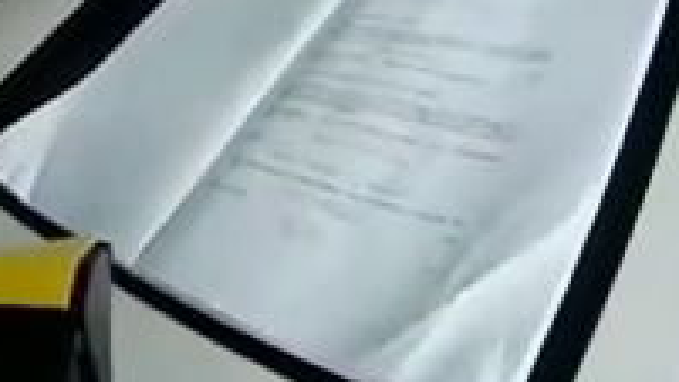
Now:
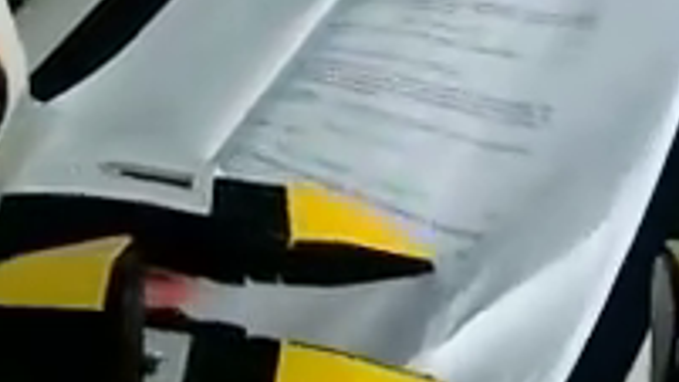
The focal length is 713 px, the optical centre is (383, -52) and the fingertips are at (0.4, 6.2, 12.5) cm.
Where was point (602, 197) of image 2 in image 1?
[567, 197]
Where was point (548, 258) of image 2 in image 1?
[526, 243]
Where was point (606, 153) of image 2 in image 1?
[565, 162]
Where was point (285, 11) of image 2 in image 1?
[263, 41]
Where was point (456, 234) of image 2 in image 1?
[442, 223]
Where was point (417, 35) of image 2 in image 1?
[392, 64]
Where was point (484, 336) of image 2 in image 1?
[473, 305]
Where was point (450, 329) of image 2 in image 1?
[444, 300]
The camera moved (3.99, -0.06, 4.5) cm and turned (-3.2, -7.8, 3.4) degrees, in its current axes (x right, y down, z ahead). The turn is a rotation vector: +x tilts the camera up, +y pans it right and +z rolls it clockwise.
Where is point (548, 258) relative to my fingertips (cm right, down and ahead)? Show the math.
Match in image 1: (526, 243)
Lens distortion: large, but it mostly cancels out here
Corrected for the turn = (526, 243) rotated by (3.2, 7.8, -3.4) degrees = (643, 196)
Shift in x = 643 - 548 = 95 px
Pixels from centre = 643 - 383 = 260 px
Depth = (focal length · move right - pixels from centre · move ahead) / shift = (713 · 3.99 - 260 · 4.5) / 95 = (2844.87 - 1170) / 95 = 1674.87 / 95 = 17.6 cm
Right of the camera ≈ 4.5 cm
Down from the camera ≈ 8.4 cm
From the fingertips = (right, down, depth) - fingertips = (4.5, 8.4, 17.6) - (0.4, 6.2, 12.5) = (4.1, 2.2, 5.1) cm
If I closed now, would that point be between the fingertips? no
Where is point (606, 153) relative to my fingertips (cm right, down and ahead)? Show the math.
Match in image 1: (565, 162)
Lens distortion: large, but it mostly cancels out here
Corrected for the turn = (565, 162) rotated by (3.2, 7.8, -3.4) degrees = (681, 114)
Shift in x = 681 - 606 = 75 px
Pixels from centre = 681 - 383 = 298 px
Depth = (focal length · move right - pixels from centre · move ahead) / shift = (713 · 3.99 - 298 · 4.5) / 75 = (2844.87 - 1341) / 75 = 1503.87 / 75 = 20.1 cm
Right of the camera ≈ 6.7 cm
Down from the camera ≈ 6.1 cm
From the fingertips = (right, down, depth) - fingertips = (6.7, 6.1, 20.1) - (0.4, 6.2, 12.5) = (6.3, -0.1, 7.6) cm
If I closed now, would that point be between the fingertips? no
